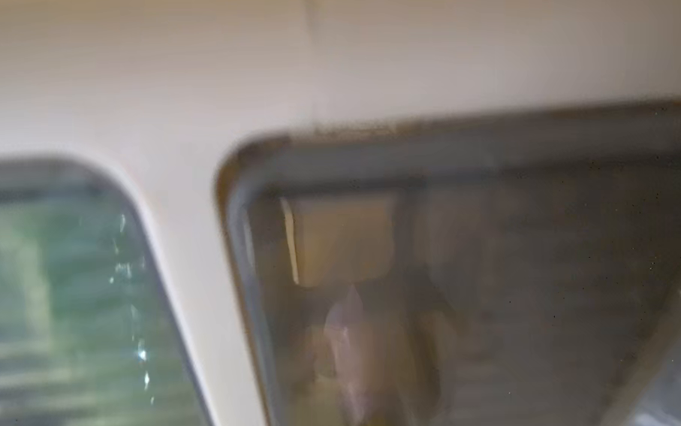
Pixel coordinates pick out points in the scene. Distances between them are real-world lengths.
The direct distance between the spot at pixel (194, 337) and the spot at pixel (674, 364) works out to 0.097m.
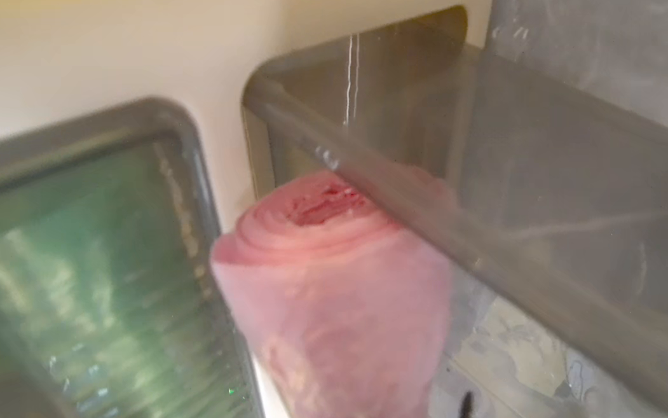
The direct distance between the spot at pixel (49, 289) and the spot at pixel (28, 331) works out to 0.009m.
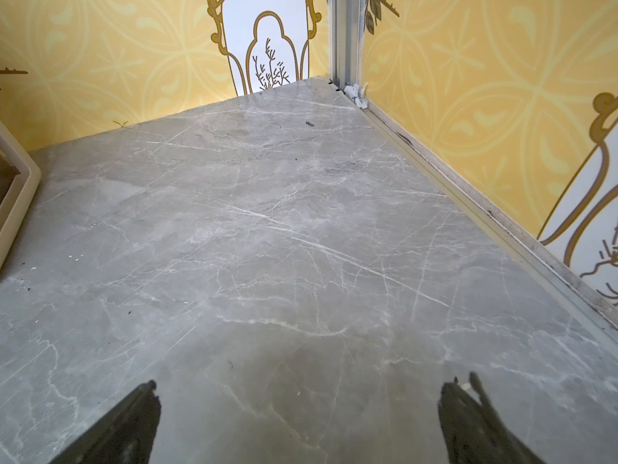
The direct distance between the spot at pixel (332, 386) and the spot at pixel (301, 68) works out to 0.451m.
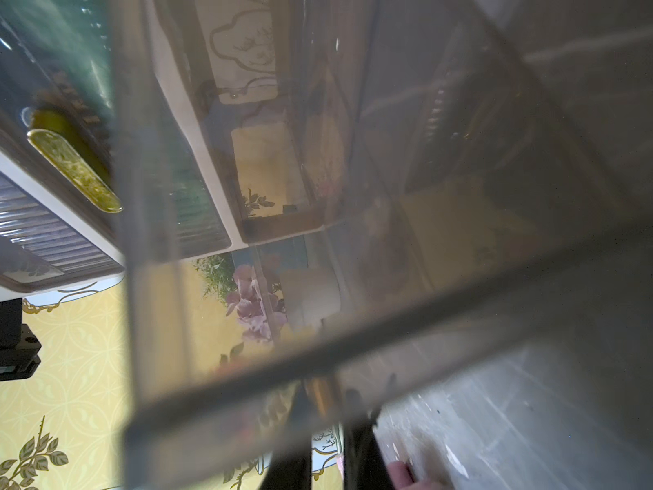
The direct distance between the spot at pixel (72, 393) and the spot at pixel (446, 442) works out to 0.941m.
